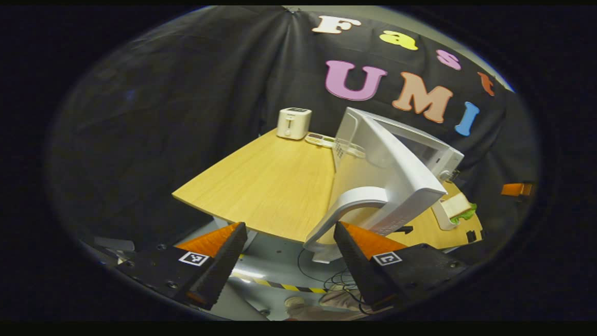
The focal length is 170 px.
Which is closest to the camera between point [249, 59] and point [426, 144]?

point [426, 144]

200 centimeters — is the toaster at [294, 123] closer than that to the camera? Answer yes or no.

yes

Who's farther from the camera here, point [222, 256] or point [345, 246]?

point [345, 246]

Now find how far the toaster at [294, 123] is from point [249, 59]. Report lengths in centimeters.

44.6

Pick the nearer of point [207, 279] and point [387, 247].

point [207, 279]

